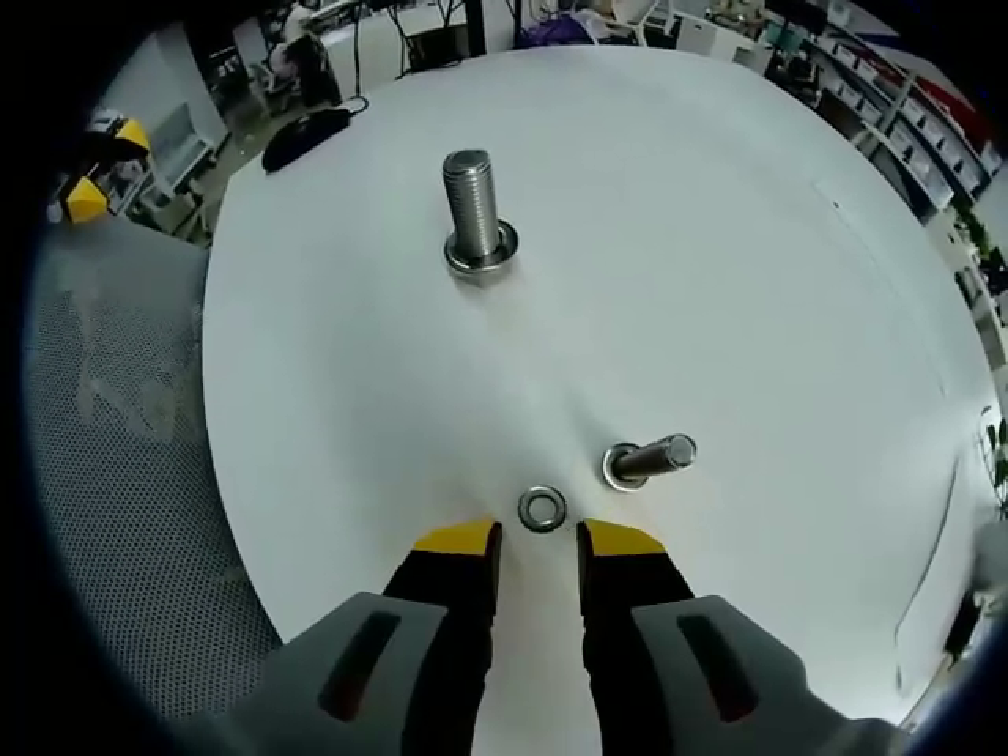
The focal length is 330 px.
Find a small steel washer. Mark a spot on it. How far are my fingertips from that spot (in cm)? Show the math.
Where the fingertips would meet: at (553, 513), depth ≈ 12.8 cm
Small steel washer: at (542, 509), depth ≈ 12.5 cm
Ahead = object depth - fingertip depth = 12.5 - 12.8 = -0.3 cm
Right of the fingertips ≈ -0.5 cm
Down from the fingertips ≈ -0.3 cm
Total distance = √(ahead² + right² + down²) = √((-0.3)² + (-0.5)² + (-0.3)²) = 0.7 cm
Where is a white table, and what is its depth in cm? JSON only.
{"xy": [709, 237], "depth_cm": 17.6}
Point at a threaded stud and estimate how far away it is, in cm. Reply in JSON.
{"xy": [473, 211], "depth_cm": 12.4}
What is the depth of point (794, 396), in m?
0.14
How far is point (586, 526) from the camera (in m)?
0.10
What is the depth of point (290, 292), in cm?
16.6
